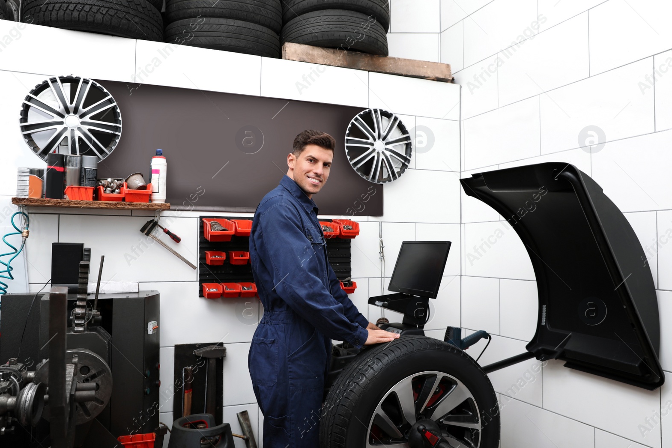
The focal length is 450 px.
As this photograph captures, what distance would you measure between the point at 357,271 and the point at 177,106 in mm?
1585

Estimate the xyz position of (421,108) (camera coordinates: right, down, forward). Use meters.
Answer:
(0.64, -0.86, 3.40)

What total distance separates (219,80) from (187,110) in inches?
11.2

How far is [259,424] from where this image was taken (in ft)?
9.44

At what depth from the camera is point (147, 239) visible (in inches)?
106

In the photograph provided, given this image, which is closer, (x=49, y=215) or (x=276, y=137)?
(x=49, y=215)

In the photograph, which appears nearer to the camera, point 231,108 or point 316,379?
point 316,379

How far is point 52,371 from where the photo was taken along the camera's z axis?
3.89 ft

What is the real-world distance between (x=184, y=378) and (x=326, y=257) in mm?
1261

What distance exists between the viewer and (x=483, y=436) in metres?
1.97

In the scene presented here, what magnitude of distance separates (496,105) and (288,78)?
1441 millimetres

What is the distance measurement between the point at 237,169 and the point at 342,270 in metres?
0.95

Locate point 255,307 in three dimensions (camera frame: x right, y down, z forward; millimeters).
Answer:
(-518, 533, 2906)

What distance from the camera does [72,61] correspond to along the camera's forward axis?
8.58 feet

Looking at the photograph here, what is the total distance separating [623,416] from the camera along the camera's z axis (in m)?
2.24

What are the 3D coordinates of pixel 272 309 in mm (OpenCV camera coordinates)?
(-281, 378, 2000)

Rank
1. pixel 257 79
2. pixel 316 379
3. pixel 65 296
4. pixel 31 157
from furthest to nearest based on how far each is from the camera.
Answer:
pixel 257 79
pixel 31 157
pixel 316 379
pixel 65 296

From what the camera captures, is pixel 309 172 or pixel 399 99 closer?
pixel 309 172

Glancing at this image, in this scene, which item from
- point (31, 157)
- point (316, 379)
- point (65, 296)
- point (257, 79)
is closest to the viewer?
point (65, 296)

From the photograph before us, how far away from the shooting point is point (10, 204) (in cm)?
245

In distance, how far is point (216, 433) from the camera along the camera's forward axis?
2.32m

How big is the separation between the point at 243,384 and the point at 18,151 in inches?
73.3

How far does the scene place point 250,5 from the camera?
2992 millimetres
